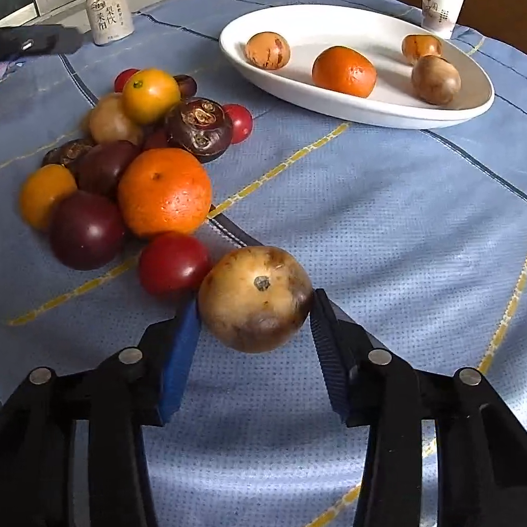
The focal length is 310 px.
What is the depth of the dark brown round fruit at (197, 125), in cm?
17.3
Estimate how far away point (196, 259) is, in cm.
12.4
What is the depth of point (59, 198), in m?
0.14
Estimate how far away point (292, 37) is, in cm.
31.0
